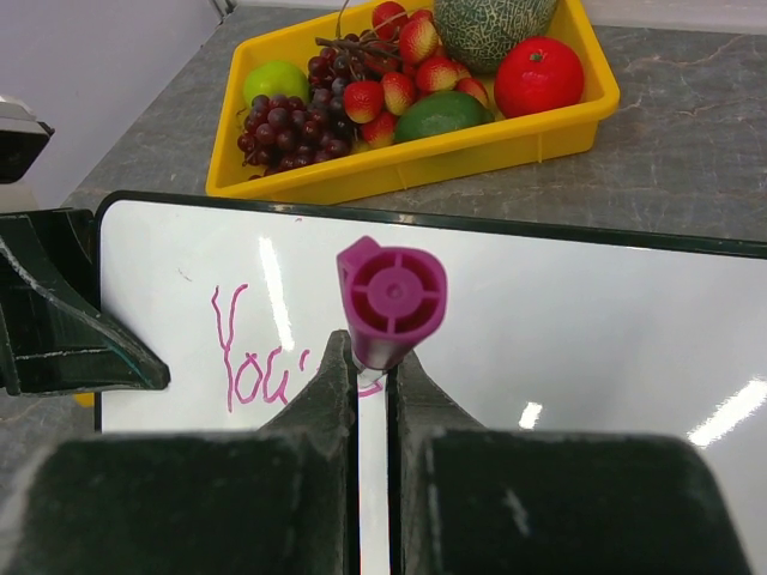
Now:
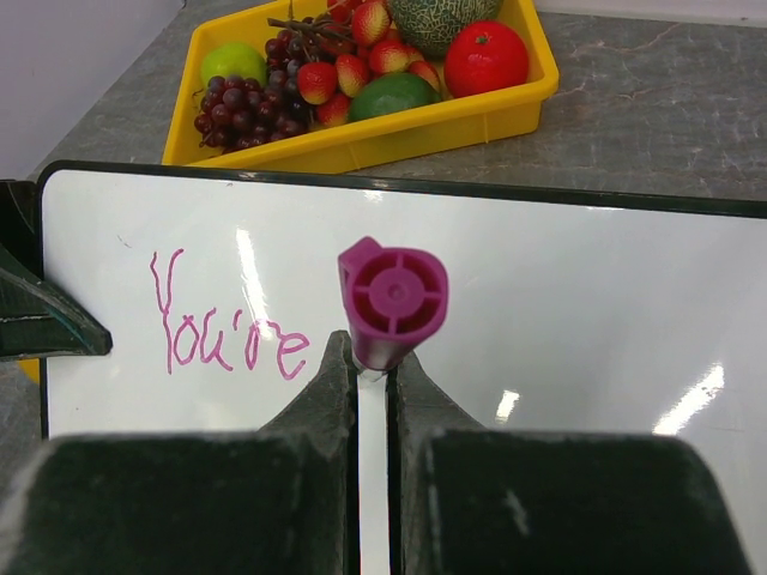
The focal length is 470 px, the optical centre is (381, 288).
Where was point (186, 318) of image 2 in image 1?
[249, 355]
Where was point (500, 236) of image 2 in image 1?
[600, 284]
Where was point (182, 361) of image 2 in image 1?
[244, 399]
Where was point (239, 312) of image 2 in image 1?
[306, 352]
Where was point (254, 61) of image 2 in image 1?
[297, 79]
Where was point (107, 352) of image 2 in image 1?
[165, 387]
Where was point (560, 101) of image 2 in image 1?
[615, 118]
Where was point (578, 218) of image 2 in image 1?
[691, 267]
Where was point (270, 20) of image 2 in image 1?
[318, 40]
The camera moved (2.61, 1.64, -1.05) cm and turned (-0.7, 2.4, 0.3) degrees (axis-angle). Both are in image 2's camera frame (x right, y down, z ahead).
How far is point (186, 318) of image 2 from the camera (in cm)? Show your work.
Match in image 1: (249, 355)
Lens distortion: small
Without the rotation = (249, 355) rotated by (0.7, -2.4, -0.3) degrees = (228, 351)
Shift in x = 228 − 186 = 42 px
Pixels from centre = 228 − 381 = -153 px
Depth = (focal length × move right − pixels from centre × move ahead) ÷ shift = (470 × 2.61 − (-153) × (-1.05)) ÷ 42 = (1226.7 − 160.65) ÷ 42 = 1066.05 ÷ 42 = 25.4 cm
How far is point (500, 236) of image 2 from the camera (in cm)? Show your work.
Match in image 1: (600, 284)
Lens distortion: small
Without the rotation = (600, 284) rotated by (0.7, -2.4, -0.3) degrees = (576, 277)
Shift in x = 576 − 500 = 76 px
Pixels from centre = 576 − 381 = 195 px
Depth = (focal length × move right − pixels from centre × move ahead) ÷ shift = (470 × 2.61 − 195 × (-1.05)) ÷ 76 = (1226.7 − (-204.75)) ÷ 76 = 1431.45 ÷ 76 = 18.8 cm
